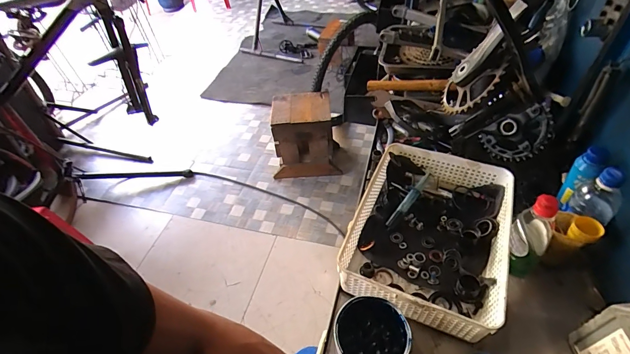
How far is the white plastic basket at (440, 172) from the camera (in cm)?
61.8
